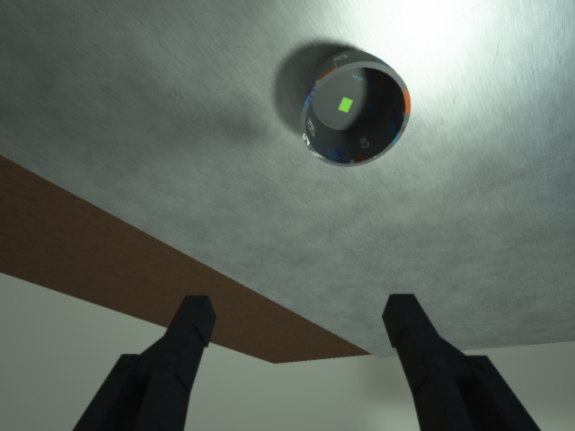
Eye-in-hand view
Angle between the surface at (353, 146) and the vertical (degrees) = 4
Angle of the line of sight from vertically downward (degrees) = 47
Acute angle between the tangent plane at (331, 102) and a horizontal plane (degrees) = 0
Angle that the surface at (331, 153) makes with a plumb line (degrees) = 2
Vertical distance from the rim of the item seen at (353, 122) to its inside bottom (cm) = 5.7
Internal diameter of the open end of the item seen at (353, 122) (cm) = 7.7
